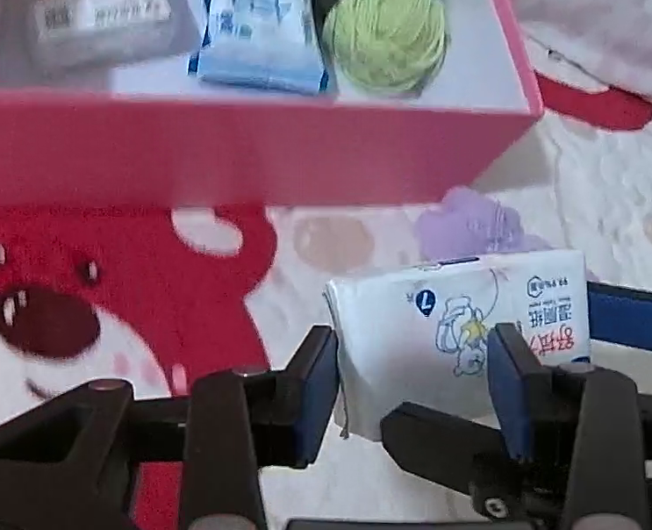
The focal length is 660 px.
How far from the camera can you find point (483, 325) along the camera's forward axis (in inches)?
6.30

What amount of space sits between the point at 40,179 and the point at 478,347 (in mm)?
226

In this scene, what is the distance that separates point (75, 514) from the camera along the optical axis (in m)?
0.064

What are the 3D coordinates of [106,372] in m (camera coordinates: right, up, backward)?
(-0.107, -0.053, -0.304)

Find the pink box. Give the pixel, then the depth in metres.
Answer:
[246, 157], 0.306 metres

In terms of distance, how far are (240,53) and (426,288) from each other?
25.6 centimetres

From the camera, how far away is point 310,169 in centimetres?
33.2

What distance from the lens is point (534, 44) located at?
19.38 inches

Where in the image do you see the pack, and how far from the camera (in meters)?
(461,328), 0.158 meters

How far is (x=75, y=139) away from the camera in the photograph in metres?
0.263

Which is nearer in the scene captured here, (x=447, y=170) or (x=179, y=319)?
(x=179, y=319)

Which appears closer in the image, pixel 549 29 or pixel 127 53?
pixel 127 53

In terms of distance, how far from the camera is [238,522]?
6.9 centimetres

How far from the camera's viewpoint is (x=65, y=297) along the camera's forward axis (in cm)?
31.0

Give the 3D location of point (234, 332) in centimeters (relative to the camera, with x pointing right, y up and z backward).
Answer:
(-4.7, -3.5, -33.5)

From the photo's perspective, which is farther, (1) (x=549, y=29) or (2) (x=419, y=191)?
(1) (x=549, y=29)

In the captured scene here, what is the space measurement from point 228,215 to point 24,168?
0.120 m

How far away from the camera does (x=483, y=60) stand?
14.28 inches

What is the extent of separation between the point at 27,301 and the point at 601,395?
0.283 m
